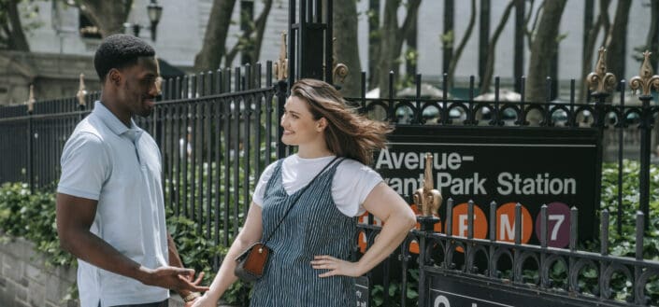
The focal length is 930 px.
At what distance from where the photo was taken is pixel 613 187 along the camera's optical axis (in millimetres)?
7699

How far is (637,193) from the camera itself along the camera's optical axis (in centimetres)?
746

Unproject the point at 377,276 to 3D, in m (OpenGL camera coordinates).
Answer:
(0.28, -0.72, -5.40)

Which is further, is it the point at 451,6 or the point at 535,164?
the point at 451,6

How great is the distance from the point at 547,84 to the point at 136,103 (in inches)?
127

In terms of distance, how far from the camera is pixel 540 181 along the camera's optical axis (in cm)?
575

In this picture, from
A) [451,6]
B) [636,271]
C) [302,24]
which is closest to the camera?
[636,271]

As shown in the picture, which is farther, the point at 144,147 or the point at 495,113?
the point at 495,113

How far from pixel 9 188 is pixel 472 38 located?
4036 cm

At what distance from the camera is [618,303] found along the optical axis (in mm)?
3479

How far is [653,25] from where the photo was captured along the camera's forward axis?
24.5m

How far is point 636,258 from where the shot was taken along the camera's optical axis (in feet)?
11.1

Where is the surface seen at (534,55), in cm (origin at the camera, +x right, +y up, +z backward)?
(311, 149, -1412)

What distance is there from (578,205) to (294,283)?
290 centimetres

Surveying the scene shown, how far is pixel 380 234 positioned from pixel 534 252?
718 mm

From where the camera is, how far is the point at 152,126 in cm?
791

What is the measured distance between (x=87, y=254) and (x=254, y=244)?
645mm

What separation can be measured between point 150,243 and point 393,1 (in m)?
19.1

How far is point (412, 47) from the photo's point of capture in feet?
158

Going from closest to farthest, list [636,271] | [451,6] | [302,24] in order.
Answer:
[636,271]
[302,24]
[451,6]

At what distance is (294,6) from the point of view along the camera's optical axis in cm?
529

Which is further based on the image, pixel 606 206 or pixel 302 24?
pixel 606 206

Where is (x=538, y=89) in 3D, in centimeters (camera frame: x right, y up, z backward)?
(305, 94, -1357)
